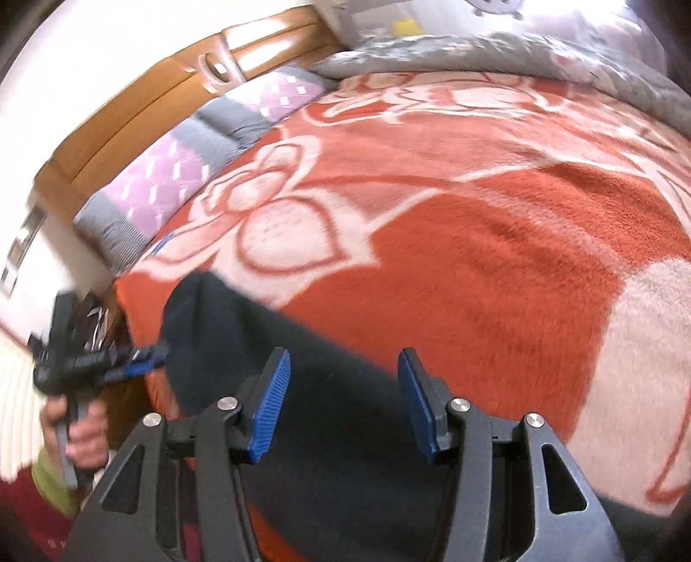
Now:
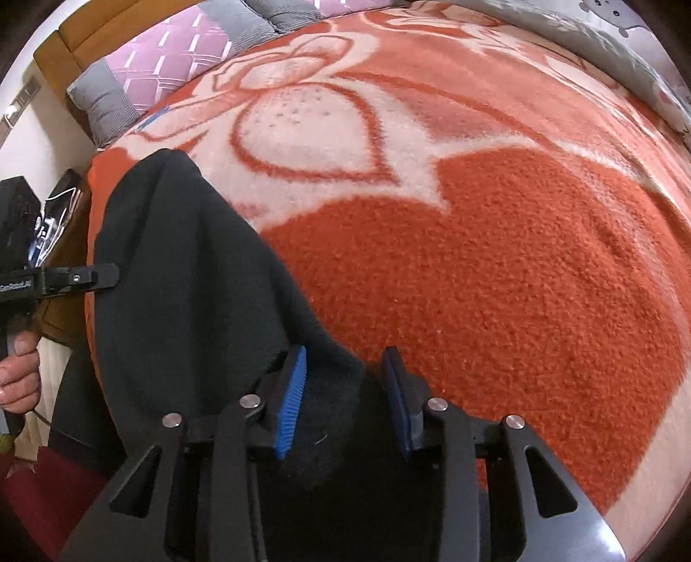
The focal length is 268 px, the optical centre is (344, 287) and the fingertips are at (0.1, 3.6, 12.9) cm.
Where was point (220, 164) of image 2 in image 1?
[237, 275]
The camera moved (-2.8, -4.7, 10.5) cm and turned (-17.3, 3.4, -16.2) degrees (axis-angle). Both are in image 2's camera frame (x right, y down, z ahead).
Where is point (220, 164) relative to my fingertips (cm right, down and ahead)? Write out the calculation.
In image 1: (237, 275)
Lens distortion: too large to triangulate
Depth ≈ 22.9 cm
Right of the camera ≈ -12.5 cm
Down from the camera ≈ -12.4 cm
From the fingertips = (right, down, depth) - fingertips = (-12.5, -12.4, 22.9) - (0.1, 3.6, 12.9) = (-12.6, -16.0, 10.0) cm
Between the fingers? no
